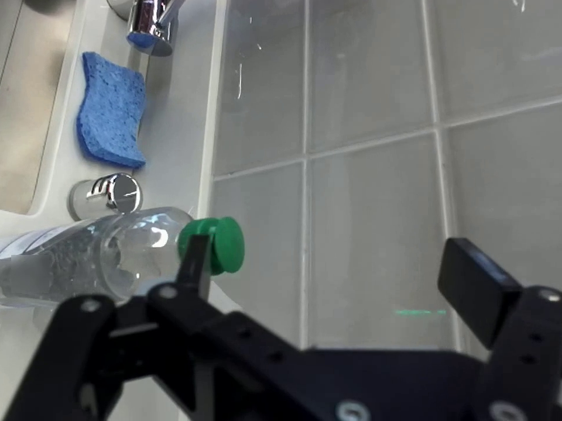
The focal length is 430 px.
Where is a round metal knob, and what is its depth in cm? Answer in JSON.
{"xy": [106, 195], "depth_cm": 37.4}
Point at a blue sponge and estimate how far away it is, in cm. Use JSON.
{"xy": [110, 111], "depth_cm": 43.3}
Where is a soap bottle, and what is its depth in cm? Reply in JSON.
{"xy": [85, 258], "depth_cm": 23.2}
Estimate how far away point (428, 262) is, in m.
0.279
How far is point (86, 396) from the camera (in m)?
0.082
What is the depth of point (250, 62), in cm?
42.5
